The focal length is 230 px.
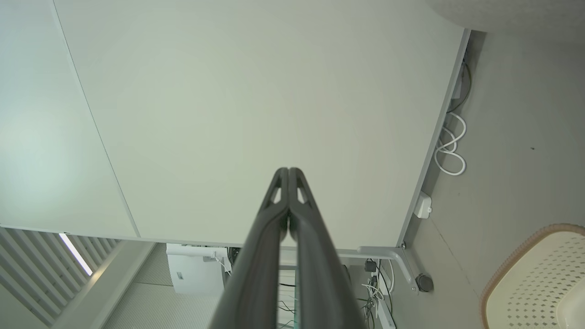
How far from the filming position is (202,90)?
2.261ft

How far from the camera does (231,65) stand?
2.137 feet

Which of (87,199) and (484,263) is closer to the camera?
(484,263)

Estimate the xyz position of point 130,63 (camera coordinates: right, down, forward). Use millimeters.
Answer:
(-481, -297, 655)

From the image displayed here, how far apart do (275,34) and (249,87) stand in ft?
0.55

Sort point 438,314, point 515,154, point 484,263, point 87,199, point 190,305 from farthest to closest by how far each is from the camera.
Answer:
point 190,305
point 87,199
point 438,314
point 484,263
point 515,154

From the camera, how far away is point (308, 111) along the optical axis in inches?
28.02

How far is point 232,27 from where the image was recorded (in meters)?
0.60

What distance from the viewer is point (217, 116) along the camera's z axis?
0.73 m

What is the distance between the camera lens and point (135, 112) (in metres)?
0.73

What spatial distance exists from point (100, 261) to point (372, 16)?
131.42 inches

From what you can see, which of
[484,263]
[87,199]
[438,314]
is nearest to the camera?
[484,263]

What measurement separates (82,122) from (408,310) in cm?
153.5

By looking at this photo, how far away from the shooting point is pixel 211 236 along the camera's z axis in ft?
3.30

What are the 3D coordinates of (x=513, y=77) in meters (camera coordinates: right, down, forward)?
(0.545, -0.209, 0.518)

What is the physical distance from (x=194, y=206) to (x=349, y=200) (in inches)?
24.65

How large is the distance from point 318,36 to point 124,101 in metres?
0.64

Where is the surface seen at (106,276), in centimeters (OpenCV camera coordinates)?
(-200.6, 124.4, 235.5)

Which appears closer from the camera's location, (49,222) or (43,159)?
(43,159)

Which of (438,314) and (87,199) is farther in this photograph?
(87,199)

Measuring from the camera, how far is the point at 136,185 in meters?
0.88

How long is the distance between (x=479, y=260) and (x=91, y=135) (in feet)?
4.32

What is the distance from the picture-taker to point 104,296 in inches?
89.93
